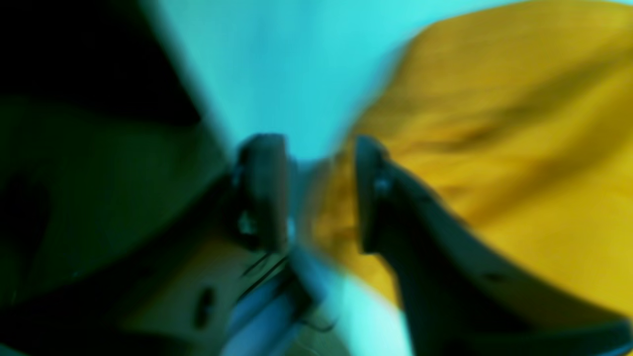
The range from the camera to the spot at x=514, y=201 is 166 millimetres.
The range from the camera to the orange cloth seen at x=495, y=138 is 165 millimetres.
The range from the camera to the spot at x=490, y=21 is 173 millimetres.
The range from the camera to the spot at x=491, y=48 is 174 millimetres.
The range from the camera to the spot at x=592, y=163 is 166 millimetres.
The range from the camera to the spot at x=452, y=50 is 181 millimetres.
